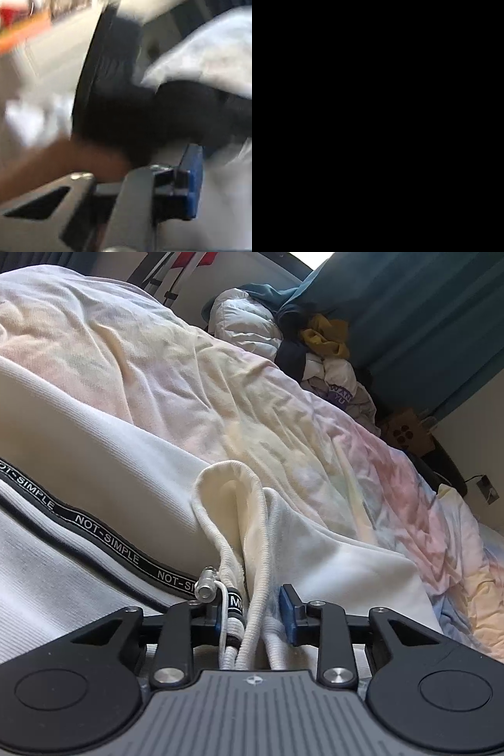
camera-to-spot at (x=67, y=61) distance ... 56.0 inches
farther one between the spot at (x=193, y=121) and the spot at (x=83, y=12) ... the spot at (x=83, y=12)
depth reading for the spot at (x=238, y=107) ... 9.0 inches
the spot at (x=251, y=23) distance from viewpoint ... 23.2 inches
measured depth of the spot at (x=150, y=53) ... 84.0 inches
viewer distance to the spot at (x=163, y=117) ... 9.0 inches
